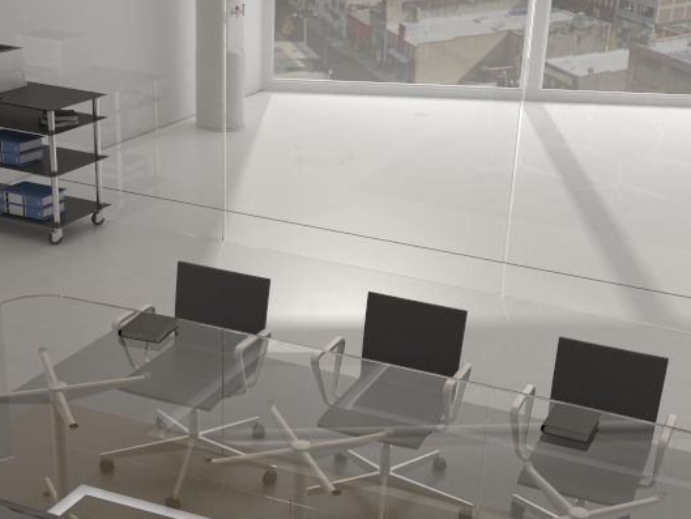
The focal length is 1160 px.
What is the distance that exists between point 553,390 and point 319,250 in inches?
125

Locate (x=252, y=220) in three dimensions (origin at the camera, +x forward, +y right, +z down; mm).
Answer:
(7489, -584, -245)

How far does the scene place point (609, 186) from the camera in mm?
6495

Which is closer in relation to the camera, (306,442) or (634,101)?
(306,442)

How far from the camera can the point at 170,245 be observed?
7505 mm

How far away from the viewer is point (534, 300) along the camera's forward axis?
6.88 m

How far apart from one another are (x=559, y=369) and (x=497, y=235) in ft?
8.37

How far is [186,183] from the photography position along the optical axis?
7606mm

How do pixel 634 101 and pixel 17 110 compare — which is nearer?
pixel 634 101

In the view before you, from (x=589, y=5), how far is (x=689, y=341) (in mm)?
1934

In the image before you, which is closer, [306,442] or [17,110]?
[306,442]

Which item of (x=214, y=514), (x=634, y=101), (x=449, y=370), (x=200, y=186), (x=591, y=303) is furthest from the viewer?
(x=200, y=186)

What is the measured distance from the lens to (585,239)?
6640mm

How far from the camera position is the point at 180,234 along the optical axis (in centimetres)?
771

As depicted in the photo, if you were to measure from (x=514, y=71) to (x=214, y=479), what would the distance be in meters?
3.77

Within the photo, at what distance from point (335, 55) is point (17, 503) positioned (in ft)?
13.8

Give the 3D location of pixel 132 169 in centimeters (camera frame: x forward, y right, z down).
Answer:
(773, -137, -58)

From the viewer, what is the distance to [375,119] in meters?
6.95

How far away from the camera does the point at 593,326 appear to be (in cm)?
657

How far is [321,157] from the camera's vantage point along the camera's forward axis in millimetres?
7160

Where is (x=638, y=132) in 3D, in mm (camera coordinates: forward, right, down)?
(6339, 1610, -699)

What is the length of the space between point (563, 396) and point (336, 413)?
3.31 feet

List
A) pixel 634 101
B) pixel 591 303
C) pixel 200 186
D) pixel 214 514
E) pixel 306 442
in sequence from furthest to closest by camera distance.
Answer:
1. pixel 200 186
2. pixel 591 303
3. pixel 634 101
4. pixel 306 442
5. pixel 214 514
